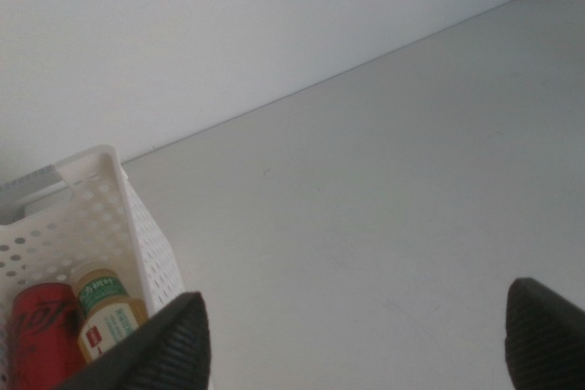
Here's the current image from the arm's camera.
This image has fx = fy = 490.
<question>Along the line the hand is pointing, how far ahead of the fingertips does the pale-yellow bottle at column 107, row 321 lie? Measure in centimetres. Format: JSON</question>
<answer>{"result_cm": 24.3}</answer>
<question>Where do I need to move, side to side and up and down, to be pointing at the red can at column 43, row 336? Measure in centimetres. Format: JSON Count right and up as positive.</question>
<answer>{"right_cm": -25.8, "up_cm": -18.7}</answer>
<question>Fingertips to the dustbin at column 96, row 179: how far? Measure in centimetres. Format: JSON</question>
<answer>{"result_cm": 40.4}</answer>
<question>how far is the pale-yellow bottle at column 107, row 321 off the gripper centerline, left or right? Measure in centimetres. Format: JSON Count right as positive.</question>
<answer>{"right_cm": -20.0}</answer>
